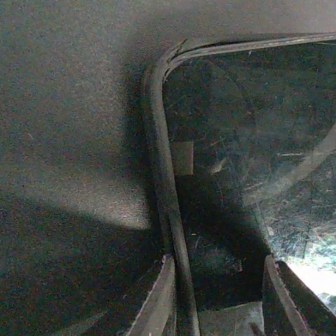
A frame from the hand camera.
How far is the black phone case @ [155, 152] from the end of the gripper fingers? 4.0 cm
